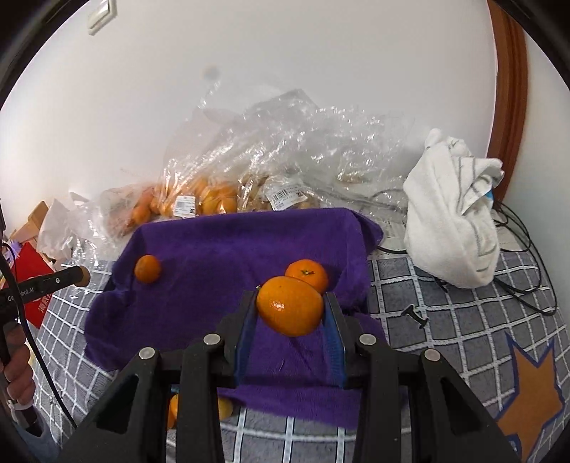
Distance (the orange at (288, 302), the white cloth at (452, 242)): 17.9 centimeters
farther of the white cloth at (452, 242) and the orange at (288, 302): The white cloth
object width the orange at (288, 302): 3.5 centimeters
